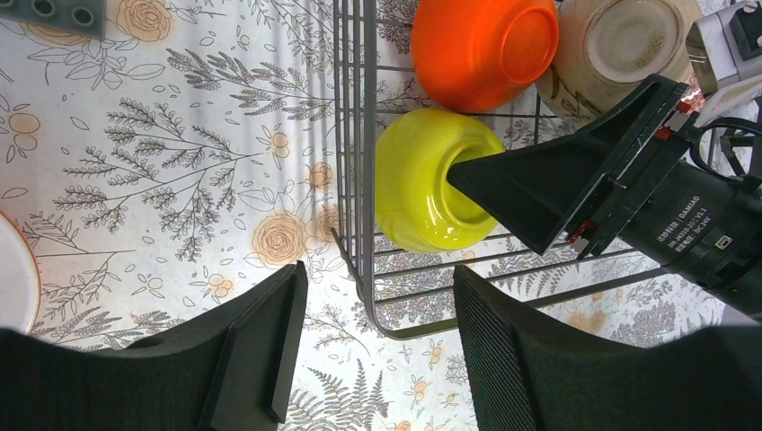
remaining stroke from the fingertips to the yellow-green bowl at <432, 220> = 80 millimetres
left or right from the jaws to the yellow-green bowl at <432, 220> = Right
